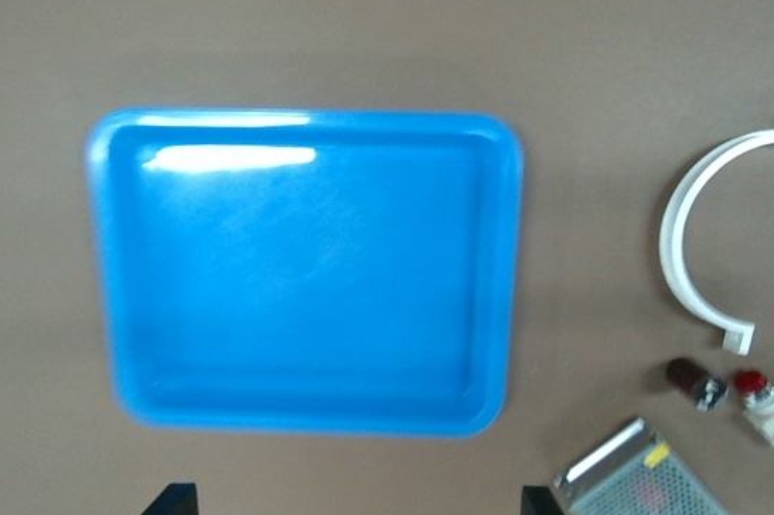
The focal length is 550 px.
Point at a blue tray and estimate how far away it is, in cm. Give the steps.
Location: (309, 266)
Edge pixels: (101, 267), (513, 276)
Size in pixels = sqrt((513 - 101)^2 + (276 - 267)^2) = 412 px
True size ≈ 33.6 cm
Depth = focal length * true size / size in pixels = 550 * 33.6 / 412 = 44.9 cm
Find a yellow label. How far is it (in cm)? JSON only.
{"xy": [661, 452], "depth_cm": 46.5}
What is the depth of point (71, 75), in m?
0.43
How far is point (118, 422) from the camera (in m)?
0.51
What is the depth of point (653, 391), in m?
0.49
